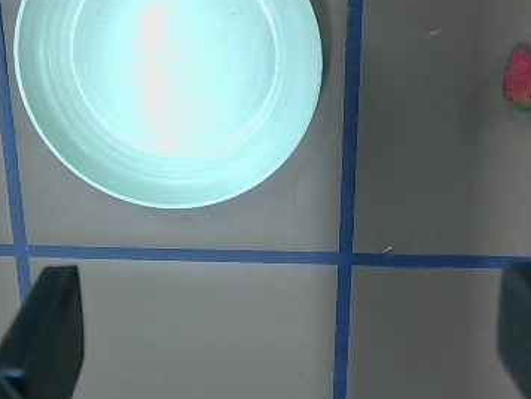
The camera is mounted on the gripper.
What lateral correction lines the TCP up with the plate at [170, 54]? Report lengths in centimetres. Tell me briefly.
6.4 cm left, more or less.

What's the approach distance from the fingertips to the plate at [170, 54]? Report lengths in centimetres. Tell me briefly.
I'd say 30.7 cm.

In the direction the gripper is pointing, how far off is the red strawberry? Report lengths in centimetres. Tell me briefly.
27.5 cm.

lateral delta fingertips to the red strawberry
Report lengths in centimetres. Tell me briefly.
16.0 cm right, roughly.

